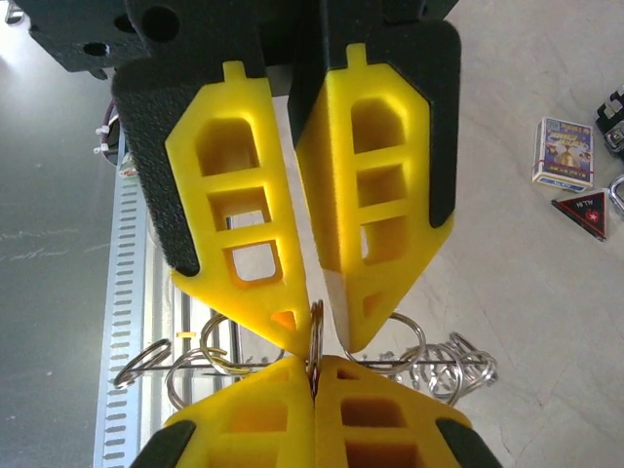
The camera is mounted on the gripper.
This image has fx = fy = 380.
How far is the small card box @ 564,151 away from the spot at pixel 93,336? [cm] approx. 56.5cm
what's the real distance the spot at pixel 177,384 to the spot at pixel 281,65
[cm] approx. 34.7cm
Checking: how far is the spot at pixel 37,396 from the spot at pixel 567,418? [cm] approx. 50.4cm
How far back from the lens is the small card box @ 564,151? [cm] approx. 45.2cm
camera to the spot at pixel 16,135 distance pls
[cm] approx. 48.7cm
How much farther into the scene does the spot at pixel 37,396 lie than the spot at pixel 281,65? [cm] approx. 26.1cm
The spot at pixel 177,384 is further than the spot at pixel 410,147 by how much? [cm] approx. 29.4cm
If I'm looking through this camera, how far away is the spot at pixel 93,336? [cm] approx. 38.7cm
